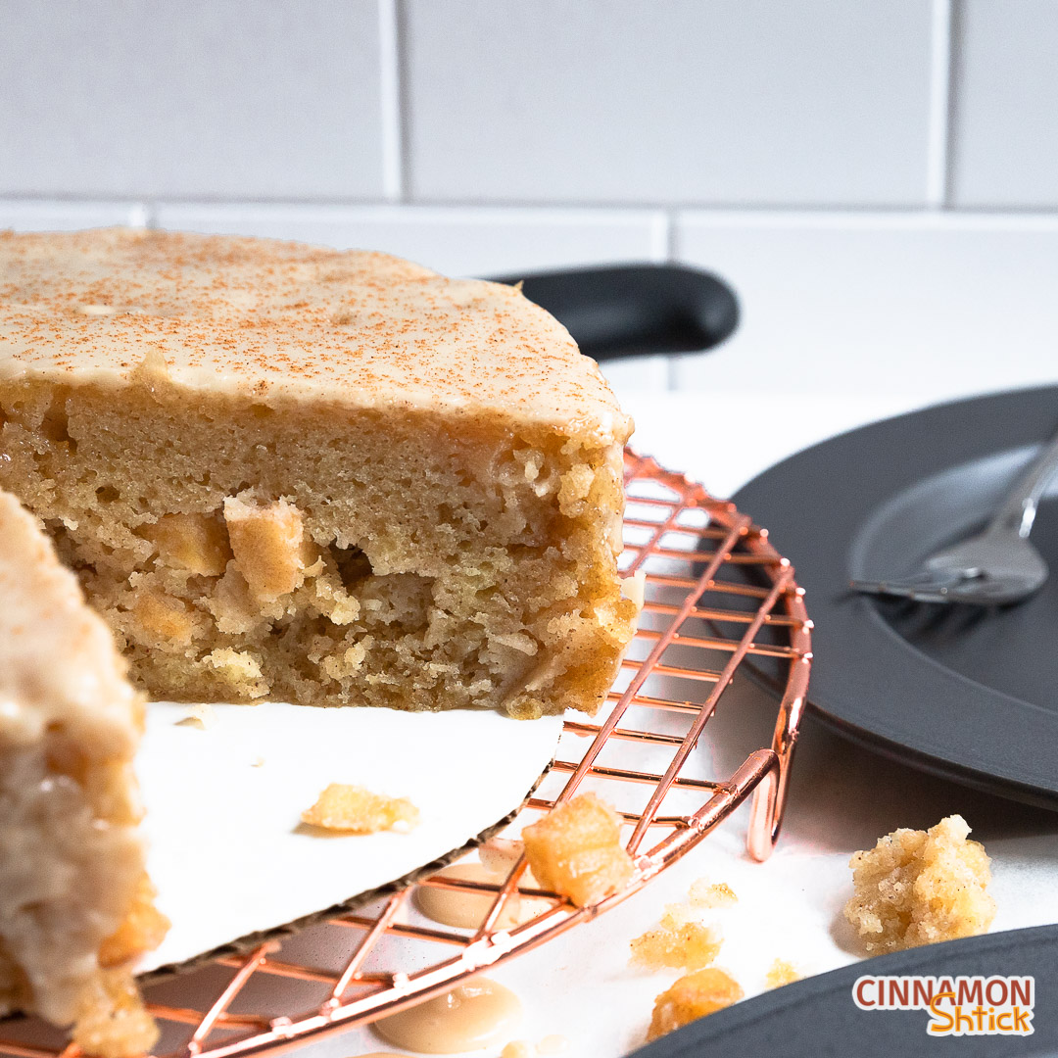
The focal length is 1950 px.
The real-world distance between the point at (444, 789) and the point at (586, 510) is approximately 7.0 cm.
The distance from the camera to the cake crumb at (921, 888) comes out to 39.0 cm.
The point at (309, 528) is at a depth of 44.1 cm.
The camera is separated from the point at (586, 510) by 42.4 cm.
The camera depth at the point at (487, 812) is 38.9 cm.
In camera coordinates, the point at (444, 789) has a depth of 39.8 cm.
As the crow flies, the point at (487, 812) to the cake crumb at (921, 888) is 8.8 cm.
